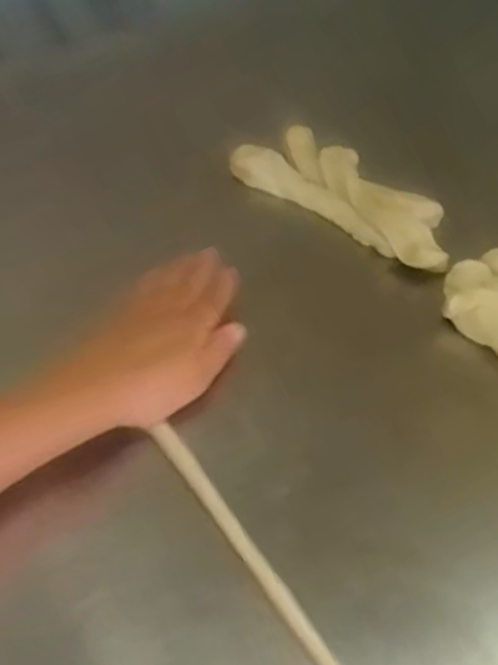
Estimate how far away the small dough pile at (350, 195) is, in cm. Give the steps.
Edges: (233, 150), (448, 261)
Actual size ≈ 20.6 cm
Size in the image = √((448 - 233)² + (261 - 150)²) = 242 px
Focal length ≈ 800 px
Distance from the camera = focal length × actual size / size in the image = 800 × 20.6 / 242 = 68.1 cm
